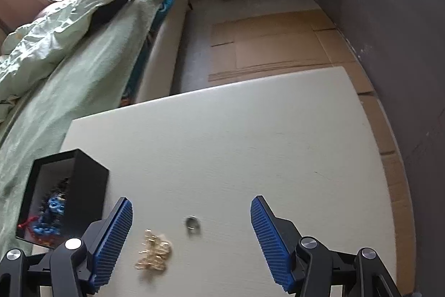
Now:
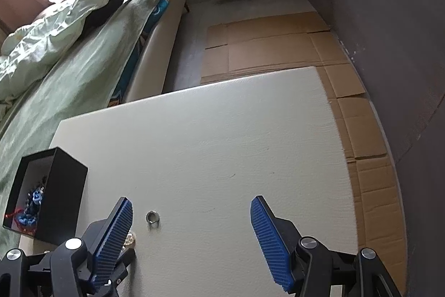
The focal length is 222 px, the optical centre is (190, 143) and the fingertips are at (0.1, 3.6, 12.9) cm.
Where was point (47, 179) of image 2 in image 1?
[68, 184]
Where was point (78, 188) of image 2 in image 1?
[99, 193]
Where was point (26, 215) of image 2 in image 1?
[42, 224]
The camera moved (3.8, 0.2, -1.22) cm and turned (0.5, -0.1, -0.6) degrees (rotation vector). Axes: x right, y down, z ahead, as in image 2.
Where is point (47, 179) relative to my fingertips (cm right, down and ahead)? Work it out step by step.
Match in image 1: (68, 184)
Lens distortion: too large to triangulate
Estimated depth ≈ 21.6 cm
Right of the camera ≈ -16.6 cm
Down from the camera ≈ 4.2 cm
From the fingertips = (right, down, depth) - fingertips = (-16.6, 4.2, 21.6) - (0.1, 3.6, 12.9) = (-16.7, 0.6, 8.7) cm
If I closed now, would that point be between the fingertips? no
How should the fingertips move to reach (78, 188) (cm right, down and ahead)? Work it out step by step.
Match in image 1: (99, 193)
Lens distortion: too large to triangulate
Estimated depth ≈ 26.0 cm
Right of the camera ≈ -14.7 cm
Down from the camera ≈ 5.9 cm
From the fingertips = (right, down, depth) - fingertips = (-14.7, 5.9, 26.0) - (0.1, 3.6, 12.9) = (-14.8, 2.3, 13.1) cm
If I closed now, would that point be between the fingertips? no
